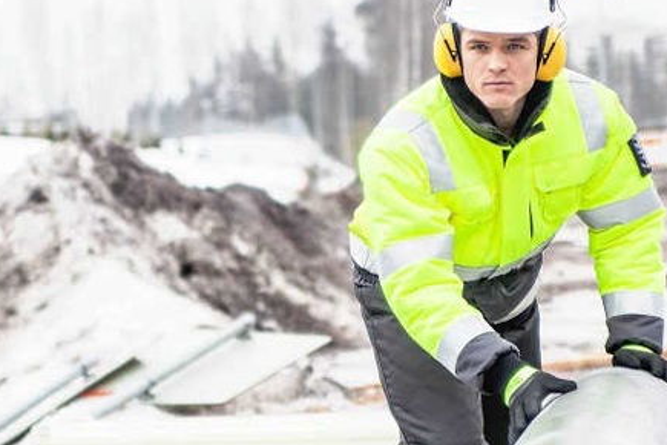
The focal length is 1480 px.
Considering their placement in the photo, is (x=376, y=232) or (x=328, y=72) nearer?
(x=376, y=232)

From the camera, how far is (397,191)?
3423 millimetres

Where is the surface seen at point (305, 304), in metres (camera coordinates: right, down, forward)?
(-0.27, 0.79, 14.21)

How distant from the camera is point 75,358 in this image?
10087mm

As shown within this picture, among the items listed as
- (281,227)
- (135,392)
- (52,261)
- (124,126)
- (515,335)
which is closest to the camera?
(515,335)

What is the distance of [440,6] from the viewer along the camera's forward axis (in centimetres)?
364

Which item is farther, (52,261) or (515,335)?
(52,261)

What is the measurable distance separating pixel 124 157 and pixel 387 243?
11115 mm

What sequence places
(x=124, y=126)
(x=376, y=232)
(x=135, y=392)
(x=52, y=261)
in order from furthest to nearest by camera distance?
(x=124, y=126) → (x=52, y=261) → (x=135, y=392) → (x=376, y=232)

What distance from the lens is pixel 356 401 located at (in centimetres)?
1029

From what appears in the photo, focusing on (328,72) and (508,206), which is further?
(328,72)

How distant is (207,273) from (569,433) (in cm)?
1083

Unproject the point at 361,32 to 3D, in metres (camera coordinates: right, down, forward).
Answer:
(0.92, -6.43, 50.51)

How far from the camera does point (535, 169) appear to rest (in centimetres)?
360

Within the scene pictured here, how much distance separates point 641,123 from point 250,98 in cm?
1409

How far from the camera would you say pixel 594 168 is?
369 centimetres

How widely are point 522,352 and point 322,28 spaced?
50.6 meters

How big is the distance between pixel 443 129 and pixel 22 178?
980 centimetres

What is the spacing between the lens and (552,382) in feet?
10.4

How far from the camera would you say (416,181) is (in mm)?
3439

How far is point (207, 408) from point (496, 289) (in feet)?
18.2

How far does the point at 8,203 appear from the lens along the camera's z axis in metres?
12.5

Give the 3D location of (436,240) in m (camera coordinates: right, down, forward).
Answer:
(0.23, 0.04, 3.38)
